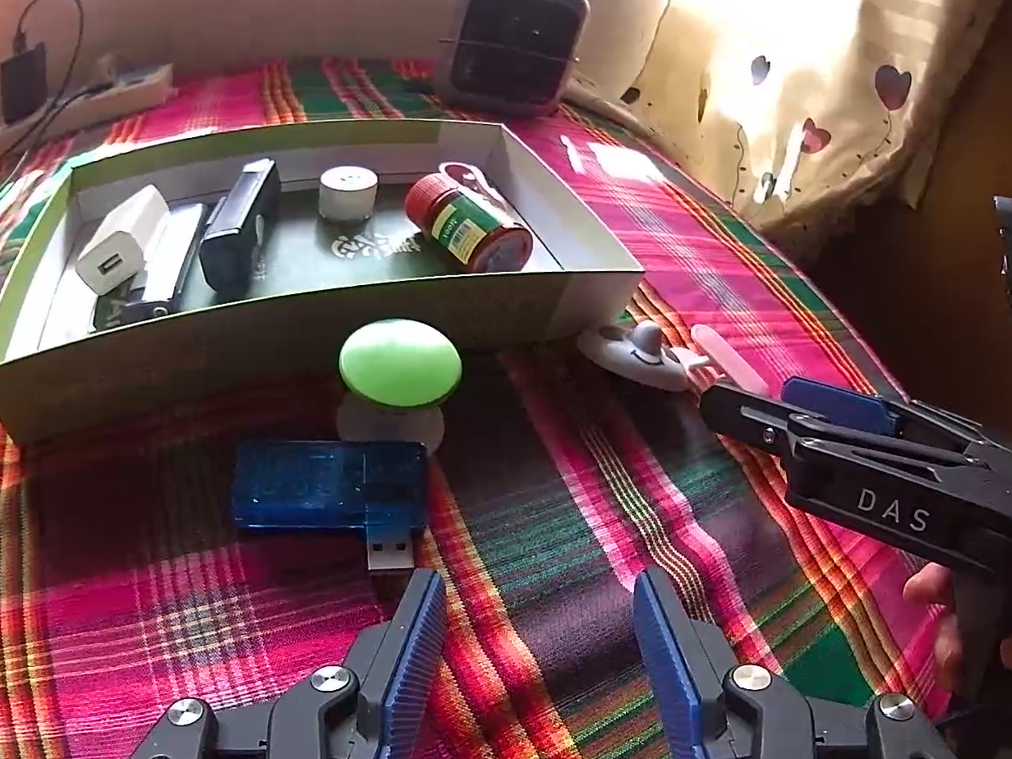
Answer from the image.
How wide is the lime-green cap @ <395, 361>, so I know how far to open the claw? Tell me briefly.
1.3 inches, roughly.

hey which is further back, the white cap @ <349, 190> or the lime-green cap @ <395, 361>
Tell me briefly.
The white cap is more distant.

